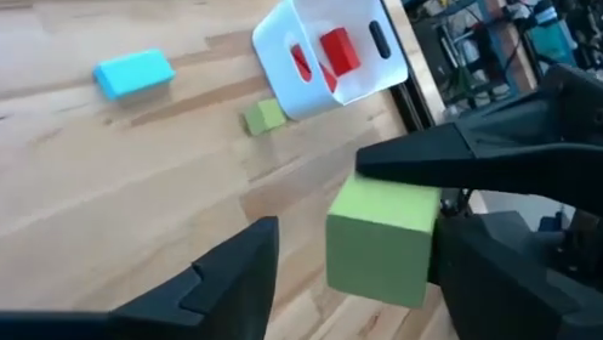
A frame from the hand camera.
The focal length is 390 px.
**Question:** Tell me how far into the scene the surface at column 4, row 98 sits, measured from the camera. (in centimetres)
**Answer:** 28.3 centimetres

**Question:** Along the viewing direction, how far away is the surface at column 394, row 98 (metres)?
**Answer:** 0.656 metres

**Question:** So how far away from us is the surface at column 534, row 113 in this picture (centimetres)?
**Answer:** 12.9 centimetres

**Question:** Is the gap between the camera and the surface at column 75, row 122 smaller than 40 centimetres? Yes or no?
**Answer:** Yes

